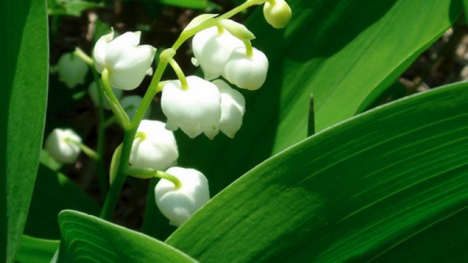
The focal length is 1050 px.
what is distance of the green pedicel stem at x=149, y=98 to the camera 0.132 meters
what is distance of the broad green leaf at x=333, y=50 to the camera 0.167 meters
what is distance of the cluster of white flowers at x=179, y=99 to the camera 0.131 meters
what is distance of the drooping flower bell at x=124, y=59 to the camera 0.136 meters
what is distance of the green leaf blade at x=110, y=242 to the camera 0.122 meters
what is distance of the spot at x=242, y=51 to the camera 0.134 meters
